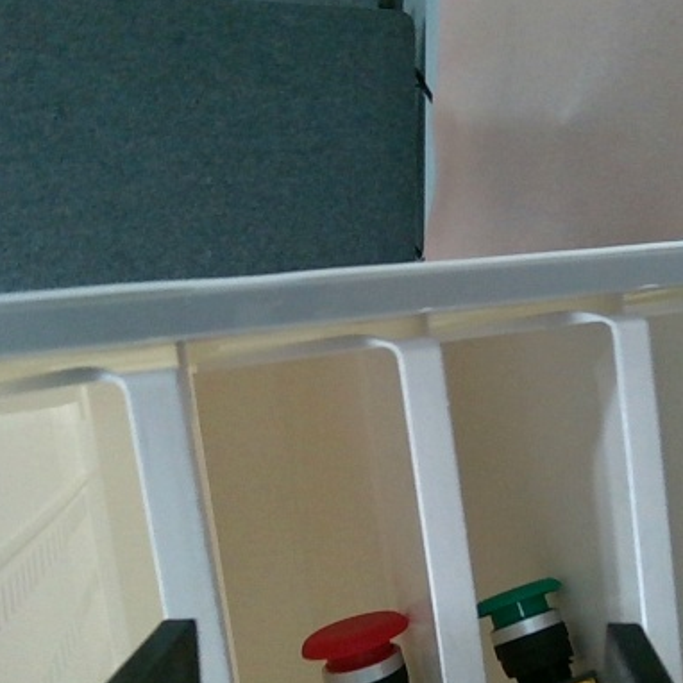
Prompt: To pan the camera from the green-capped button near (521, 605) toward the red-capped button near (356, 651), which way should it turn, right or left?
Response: left

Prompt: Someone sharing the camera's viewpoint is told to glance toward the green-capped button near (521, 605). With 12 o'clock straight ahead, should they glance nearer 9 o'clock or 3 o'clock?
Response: 3 o'clock

